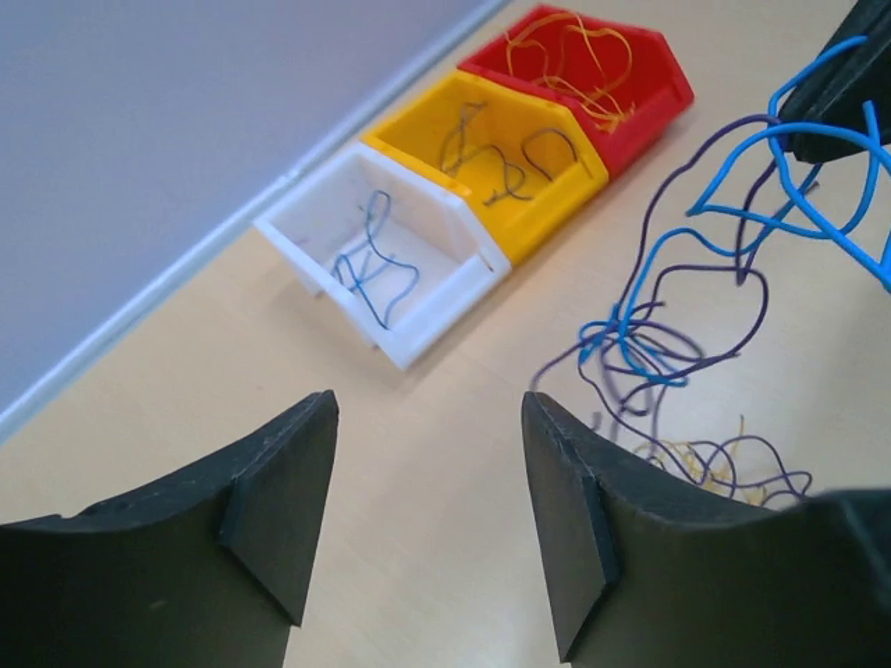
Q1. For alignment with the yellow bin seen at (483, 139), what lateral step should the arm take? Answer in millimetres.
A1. Looks like 41 mm right.

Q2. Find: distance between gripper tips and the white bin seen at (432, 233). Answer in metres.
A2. Something like 0.343 m.

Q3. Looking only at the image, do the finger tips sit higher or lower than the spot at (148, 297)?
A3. The finger tips are lower in the image.

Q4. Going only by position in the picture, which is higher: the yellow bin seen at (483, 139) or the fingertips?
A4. The yellow bin seen at (483, 139) is higher in the picture.

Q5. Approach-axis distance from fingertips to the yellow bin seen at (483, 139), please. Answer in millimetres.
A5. Roughly 409 mm.

